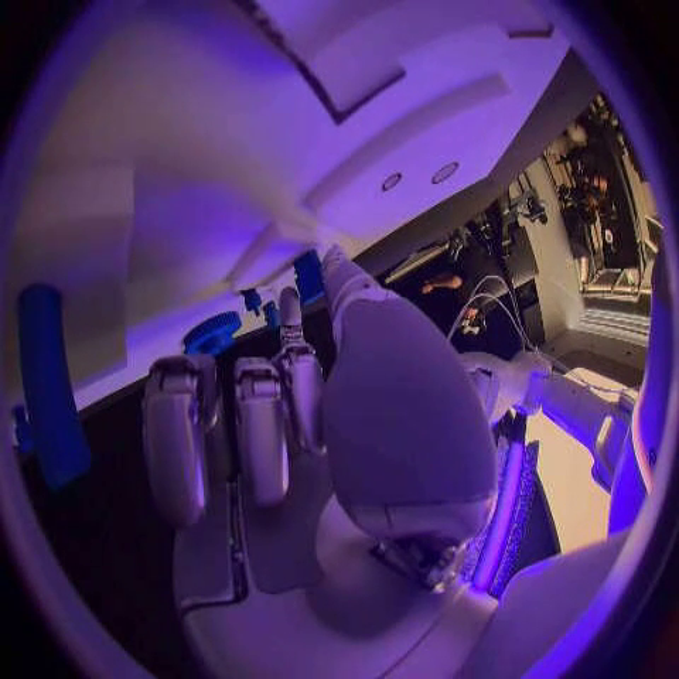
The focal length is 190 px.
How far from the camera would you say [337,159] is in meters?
0.068

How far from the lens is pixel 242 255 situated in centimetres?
9.8

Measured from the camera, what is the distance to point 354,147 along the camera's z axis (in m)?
0.065

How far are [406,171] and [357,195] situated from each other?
0.031 meters

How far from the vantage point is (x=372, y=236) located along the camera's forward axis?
7.26 inches

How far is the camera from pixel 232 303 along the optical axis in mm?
153

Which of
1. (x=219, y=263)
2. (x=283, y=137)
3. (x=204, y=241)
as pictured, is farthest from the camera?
(x=219, y=263)

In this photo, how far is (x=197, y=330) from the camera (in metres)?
0.147

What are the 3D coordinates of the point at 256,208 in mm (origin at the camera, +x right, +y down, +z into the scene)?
(-34, -46, 73)

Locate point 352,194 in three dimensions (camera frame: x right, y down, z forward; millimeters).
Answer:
(10, -60, 88)

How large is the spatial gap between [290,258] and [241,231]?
0.054m

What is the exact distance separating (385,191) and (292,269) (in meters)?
0.088

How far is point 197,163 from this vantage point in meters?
0.039

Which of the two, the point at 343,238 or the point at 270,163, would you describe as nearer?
the point at 270,163

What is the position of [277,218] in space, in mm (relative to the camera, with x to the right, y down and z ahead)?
(-28, -49, 87)

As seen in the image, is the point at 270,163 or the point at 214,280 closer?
the point at 270,163

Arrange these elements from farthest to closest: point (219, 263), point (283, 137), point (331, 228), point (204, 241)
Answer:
point (331, 228) → point (219, 263) → point (204, 241) → point (283, 137)

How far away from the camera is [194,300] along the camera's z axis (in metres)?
0.104

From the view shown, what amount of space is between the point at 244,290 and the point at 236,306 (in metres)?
0.031

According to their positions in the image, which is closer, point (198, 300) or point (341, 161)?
point (341, 161)

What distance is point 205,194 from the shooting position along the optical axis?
50 mm

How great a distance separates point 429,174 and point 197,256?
14.0cm
